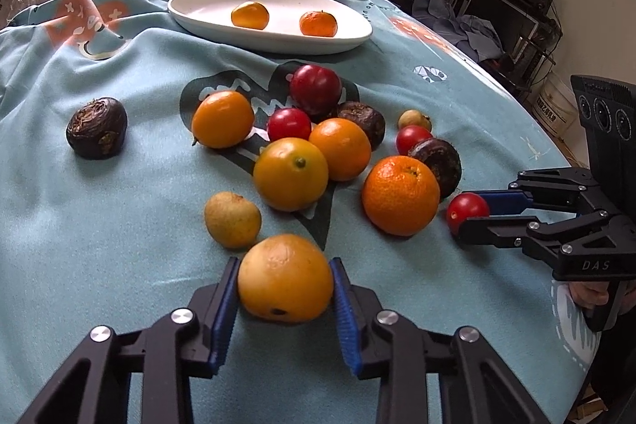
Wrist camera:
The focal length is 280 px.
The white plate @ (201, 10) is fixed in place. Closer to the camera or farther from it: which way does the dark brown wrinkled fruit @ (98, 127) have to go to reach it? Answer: Farther.
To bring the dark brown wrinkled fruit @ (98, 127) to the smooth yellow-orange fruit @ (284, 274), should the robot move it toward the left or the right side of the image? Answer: Right.
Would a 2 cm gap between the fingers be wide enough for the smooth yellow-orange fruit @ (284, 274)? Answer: No.
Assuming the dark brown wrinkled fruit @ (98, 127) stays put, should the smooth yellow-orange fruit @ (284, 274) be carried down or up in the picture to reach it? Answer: Up.
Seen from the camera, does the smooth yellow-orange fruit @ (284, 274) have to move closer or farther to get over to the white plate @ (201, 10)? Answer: Farther.
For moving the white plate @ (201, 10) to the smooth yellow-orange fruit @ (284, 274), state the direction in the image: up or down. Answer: Down.
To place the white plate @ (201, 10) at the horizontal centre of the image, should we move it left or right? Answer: Right.
